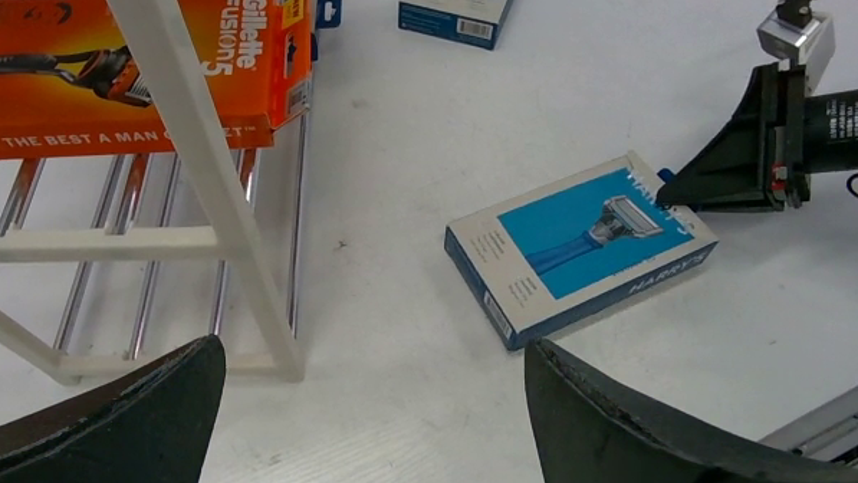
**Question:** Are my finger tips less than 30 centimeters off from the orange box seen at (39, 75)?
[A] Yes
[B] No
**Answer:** A

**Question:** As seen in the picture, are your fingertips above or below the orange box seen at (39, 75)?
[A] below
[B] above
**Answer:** A

